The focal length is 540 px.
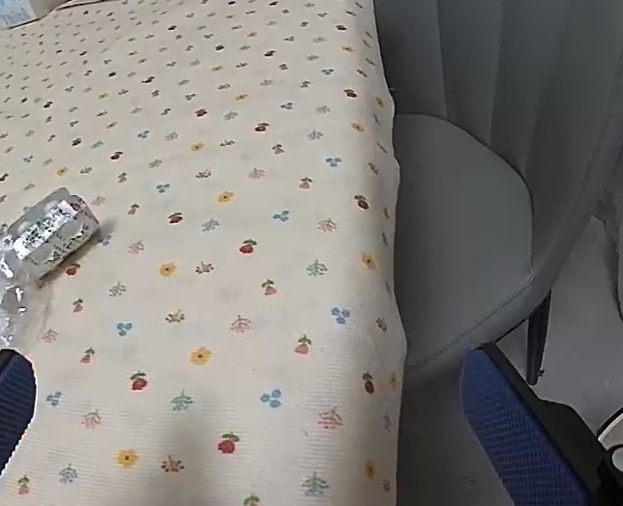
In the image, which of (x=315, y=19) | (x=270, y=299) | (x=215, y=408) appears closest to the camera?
(x=215, y=408)

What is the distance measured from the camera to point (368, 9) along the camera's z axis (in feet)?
1.337

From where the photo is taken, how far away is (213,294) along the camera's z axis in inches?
8.60

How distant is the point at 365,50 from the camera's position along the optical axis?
0.351 meters

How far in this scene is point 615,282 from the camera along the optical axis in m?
0.989

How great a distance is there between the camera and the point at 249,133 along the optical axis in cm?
28.9

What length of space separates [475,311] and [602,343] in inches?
22.00

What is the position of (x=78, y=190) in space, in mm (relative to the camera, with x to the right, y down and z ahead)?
(-133, -34, 287)

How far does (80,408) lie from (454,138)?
62.5 cm

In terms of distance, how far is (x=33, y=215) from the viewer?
24.1cm

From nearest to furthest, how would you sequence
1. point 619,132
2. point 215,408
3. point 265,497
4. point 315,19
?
1. point 265,497
2. point 215,408
3. point 315,19
4. point 619,132

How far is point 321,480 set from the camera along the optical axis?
162 mm

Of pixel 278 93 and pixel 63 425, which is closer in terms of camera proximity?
pixel 63 425

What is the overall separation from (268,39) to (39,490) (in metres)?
0.317

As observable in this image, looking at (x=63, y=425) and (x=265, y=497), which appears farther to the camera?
(x=63, y=425)

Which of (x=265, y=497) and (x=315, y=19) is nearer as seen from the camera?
(x=265, y=497)

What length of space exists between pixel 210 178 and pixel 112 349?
0.338 ft

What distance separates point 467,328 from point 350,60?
30.6cm

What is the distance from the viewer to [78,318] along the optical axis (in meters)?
0.224

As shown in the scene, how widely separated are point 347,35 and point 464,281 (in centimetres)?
30.5

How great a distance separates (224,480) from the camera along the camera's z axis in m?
0.165

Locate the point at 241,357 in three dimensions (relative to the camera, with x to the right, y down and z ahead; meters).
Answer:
(-0.025, 0.039, 0.196)

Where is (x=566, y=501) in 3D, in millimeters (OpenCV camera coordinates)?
(41, 40, 72)
